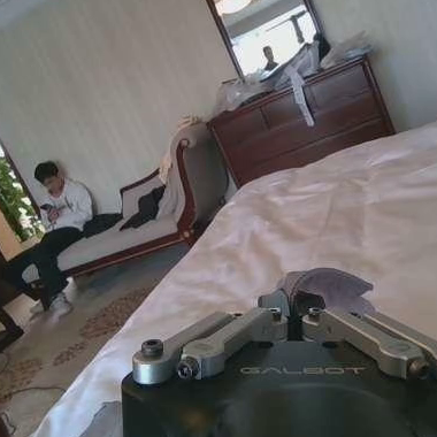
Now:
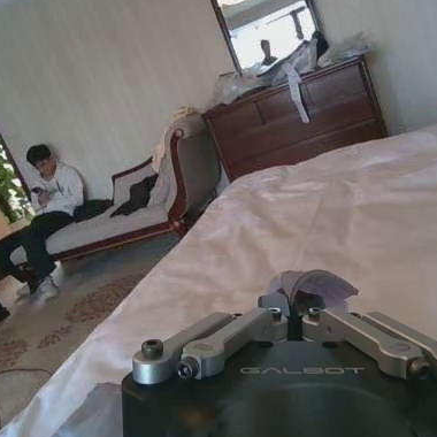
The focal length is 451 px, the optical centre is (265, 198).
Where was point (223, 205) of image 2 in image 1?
[232, 211]
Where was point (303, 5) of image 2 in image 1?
[302, 9]
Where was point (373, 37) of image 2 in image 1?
[374, 36]
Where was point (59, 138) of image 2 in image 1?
[66, 154]
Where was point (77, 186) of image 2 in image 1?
[86, 201]
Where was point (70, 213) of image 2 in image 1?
[80, 228]
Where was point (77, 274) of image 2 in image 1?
[89, 289]
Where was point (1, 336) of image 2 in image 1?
[16, 355]
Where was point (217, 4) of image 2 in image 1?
[217, 13]
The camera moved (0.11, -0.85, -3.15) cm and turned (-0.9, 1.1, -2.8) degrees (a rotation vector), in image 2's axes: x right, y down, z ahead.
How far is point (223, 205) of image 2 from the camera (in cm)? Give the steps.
Match in image 1: (232, 211)
Lens distortion: small
Corrected for the turn = (232, 211) rotated by (0.9, -1.1, 2.8) degrees = (223, 202)
Disparity in y = 202 − 205 = -3 px, too small to triangulate
Depth ≈ 143.0 cm
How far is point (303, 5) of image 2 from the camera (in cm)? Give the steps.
Match in image 1: (302, 9)
Lens distortion: small
Corrected for the turn = (302, 9) rotated by (0.9, -1.1, 2.8) degrees = (303, 3)
Disparity in y = 3 − 5 = -2 px, too small to triangulate
Depth ≈ 323.5 cm
